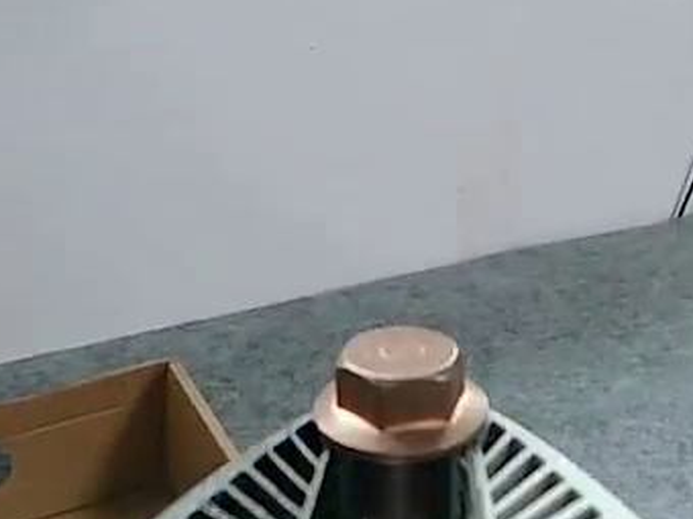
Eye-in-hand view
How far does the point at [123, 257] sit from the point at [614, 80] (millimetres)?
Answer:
~343 millimetres
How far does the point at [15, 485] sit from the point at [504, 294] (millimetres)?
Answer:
~331 millimetres
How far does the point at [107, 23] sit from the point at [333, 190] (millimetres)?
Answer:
~163 millimetres
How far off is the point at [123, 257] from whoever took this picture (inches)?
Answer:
The camera is 19.7 inches from the point at [123, 257].
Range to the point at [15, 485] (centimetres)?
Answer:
38.7 centimetres or so.
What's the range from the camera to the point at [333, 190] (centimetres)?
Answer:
Looks like 54.6 centimetres.
